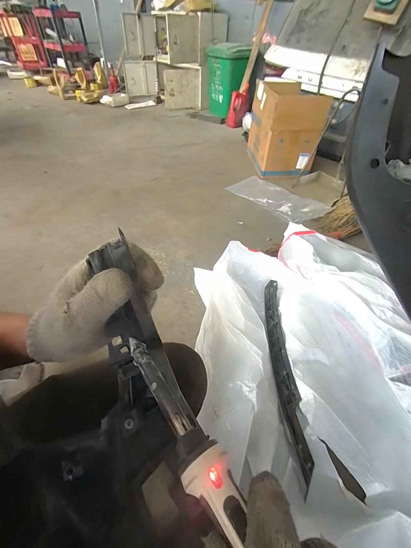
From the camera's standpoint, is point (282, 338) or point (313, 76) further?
point (313, 76)

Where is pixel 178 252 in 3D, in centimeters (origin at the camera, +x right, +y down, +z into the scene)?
(-12.4, -10.0, 114.8)

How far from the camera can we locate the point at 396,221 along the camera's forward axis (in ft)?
1.62

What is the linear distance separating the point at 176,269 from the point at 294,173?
3.725 feet

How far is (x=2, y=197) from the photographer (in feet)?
4.79

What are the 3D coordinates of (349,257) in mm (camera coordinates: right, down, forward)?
(576, -65, 995)

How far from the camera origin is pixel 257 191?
1.54 metres

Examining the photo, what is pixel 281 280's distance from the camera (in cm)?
96.0

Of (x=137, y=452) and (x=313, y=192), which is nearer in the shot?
(x=137, y=452)

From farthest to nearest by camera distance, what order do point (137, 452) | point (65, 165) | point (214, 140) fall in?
point (214, 140), point (65, 165), point (137, 452)

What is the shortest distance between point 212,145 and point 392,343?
5.938 ft

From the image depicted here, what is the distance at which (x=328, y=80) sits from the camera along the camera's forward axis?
5.747 feet

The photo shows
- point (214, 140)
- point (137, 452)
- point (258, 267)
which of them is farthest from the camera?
point (214, 140)

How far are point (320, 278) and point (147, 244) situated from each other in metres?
0.75

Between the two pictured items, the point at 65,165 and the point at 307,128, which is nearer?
the point at 307,128

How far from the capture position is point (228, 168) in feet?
5.72

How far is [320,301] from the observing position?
35.60 inches

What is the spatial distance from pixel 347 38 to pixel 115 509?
248.2cm

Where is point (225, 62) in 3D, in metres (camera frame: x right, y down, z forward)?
(0.185, -1.929, 2.278)

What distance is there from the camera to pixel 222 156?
1.86m

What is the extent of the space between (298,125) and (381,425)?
1.44 m

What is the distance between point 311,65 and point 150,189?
1.55 meters

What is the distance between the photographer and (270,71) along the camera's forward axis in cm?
211.7
